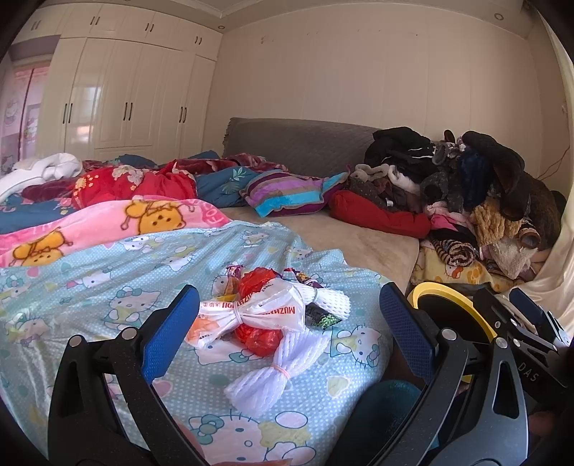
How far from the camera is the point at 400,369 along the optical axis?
0.301 meters

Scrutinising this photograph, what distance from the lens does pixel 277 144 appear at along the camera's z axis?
1967mm

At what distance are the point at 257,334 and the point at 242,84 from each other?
292.4cm

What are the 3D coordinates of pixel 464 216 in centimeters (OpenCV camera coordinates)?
(83.4, -5.7, 78.8)

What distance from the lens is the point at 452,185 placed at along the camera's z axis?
841 mm

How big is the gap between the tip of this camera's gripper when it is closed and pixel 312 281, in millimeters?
286

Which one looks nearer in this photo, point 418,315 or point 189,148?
point 418,315

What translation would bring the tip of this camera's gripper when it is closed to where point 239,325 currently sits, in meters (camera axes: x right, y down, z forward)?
(-0.062, 0.095, 0.140)

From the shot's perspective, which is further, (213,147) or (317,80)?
(213,147)

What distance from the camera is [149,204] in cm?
56.0

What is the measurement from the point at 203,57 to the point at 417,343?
3.596 metres

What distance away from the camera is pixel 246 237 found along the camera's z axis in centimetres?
66.1

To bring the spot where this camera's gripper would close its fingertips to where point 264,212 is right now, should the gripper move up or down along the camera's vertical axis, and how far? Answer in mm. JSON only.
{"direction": "up", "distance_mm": 97}

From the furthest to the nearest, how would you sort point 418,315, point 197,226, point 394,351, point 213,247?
point 197,226
point 213,247
point 394,351
point 418,315

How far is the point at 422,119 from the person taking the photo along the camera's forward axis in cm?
142.3

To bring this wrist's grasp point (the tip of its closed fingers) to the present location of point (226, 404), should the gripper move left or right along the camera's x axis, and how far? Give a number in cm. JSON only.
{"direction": "left", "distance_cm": 6.8}

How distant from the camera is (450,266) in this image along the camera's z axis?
803mm

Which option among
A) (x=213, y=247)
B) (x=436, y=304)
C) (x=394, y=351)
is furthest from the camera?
(x=213, y=247)

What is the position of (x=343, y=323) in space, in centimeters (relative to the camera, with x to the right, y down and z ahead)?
(9.9, 16.6, 34.9)

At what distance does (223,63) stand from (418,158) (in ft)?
9.742

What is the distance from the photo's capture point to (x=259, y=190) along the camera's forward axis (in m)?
0.933

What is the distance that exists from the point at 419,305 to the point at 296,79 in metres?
2.352

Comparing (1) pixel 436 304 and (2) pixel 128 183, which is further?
(2) pixel 128 183

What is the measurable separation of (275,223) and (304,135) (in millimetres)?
1286

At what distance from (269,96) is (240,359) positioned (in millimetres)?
2551

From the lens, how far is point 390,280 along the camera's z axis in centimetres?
53.4

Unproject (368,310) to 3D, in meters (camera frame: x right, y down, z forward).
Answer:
(0.162, 0.163, 0.398)
